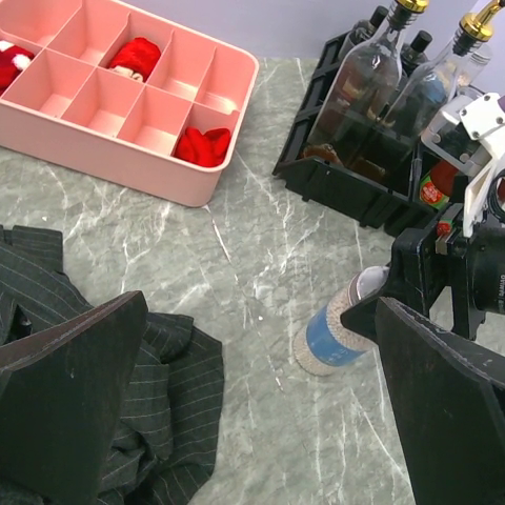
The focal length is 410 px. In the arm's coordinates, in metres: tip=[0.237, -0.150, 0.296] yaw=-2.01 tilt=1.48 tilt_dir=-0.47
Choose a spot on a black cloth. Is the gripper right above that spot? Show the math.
Black cloth: pixel (162, 455)
Going straight down, the gripper lands at: (172, 434)
Offset right in the picture: about -0.010 m
Offset up in the picture: about -0.023 m
Picture right, in the arm's axes = (cos(yaw), sin(yaw)) = (cos(-2.01), sin(-2.01)) = (-0.425, -0.905)
Picture up, in the arm's axes = (-sin(yaw), cos(yaw)) = (0.905, -0.425)
Move = offset right * picture right + offset up * picture up = -0.010 * (-0.425, -0.905) + (-0.023) * (0.905, -0.425) = (-0.017, 0.019) m
Target = tip + move = (0.237, -0.150) + (-0.017, 0.019) = (0.220, -0.131) m
Length of the move = sqrt((-0.017)^2 + 0.019^2) = 0.025 m
Lined up (within 0.02 m)? 0.025 >= 0.02, so no
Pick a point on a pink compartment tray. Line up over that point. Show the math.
Pink compartment tray: pixel (65, 125)
Going straight down, the gripper lands at: (172, 434)
Offset right in the picture: about -0.156 m
Offset up in the picture: about 0.266 m
Picture right, in the arm's axes = (cos(yaw), sin(yaw)) = (cos(-2.01), sin(-2.01)) = (-0.425, -0.905)
Picture up, in the arm's axes = (-sin(yaw), cos(yaw)) = (0.905, -0.425)
Move = offset right * picture right + offset up * picture up = -0.156 * (-0.425, -0.905) + 0.266 * (0.905, -0.425) = (0.307, 0.028) m
Target = tip + move = (0.237, -0.150) + (0.307, 0.028) = (0.544, -0.122) m
Length of the move = sqrt(0.307^2 + 0.028^2) = 0.308 m
Lined up already (within 0.02 m)? 0.308 >= 0.02, so no
